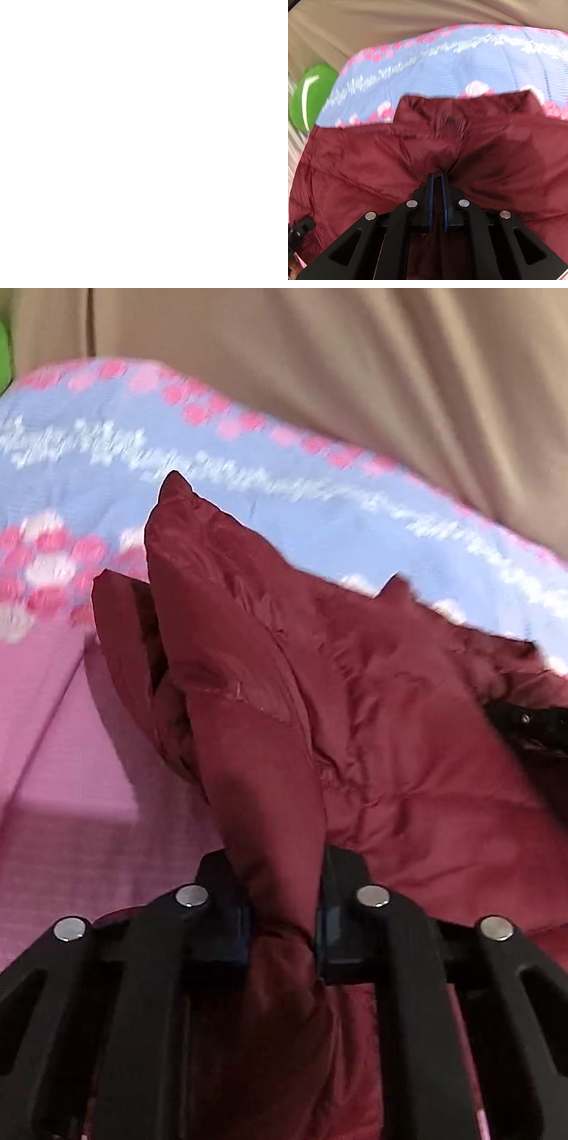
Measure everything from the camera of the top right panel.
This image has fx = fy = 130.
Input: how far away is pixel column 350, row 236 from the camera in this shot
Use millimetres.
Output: Approx. 46mm.
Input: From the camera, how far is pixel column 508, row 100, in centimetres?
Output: Approx. 13.5cm.
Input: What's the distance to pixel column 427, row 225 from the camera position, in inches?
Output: Approx. 2.4in.
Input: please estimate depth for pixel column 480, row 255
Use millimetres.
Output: Approx. 35mm.
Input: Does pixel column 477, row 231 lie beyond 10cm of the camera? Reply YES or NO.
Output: NO.
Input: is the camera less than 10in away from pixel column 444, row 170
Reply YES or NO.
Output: YES.
